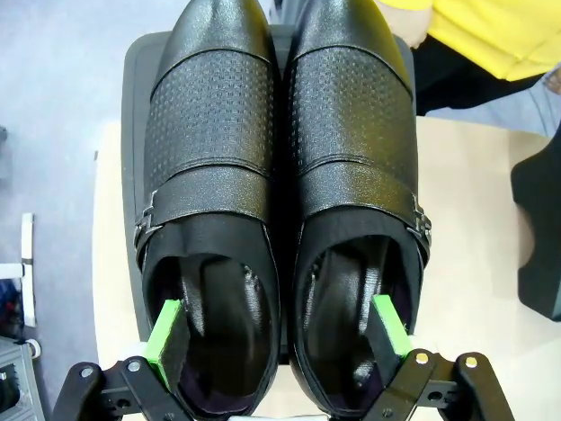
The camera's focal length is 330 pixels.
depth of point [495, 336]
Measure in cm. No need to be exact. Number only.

30

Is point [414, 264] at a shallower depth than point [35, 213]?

Yep

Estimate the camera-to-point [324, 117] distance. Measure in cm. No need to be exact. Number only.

15

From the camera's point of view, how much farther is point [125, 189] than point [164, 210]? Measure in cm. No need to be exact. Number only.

9

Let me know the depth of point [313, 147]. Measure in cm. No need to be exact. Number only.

15

